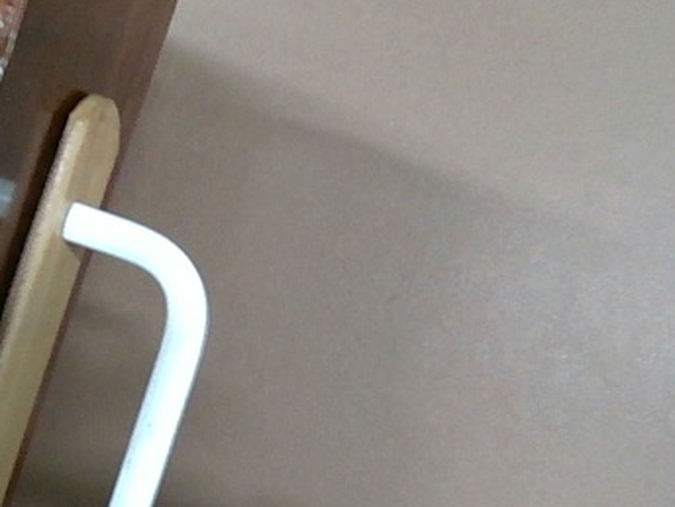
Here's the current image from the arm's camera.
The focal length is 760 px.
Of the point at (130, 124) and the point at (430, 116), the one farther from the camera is the point at (430, 116).
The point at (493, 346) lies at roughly 0.287 m from the camera.
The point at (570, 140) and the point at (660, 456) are 0.125 m apart.
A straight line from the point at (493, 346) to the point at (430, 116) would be 0.091 m long.
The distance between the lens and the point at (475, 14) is 0.304 m.
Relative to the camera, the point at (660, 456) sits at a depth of 0.282 m.
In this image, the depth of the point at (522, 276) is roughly 0.291 m.
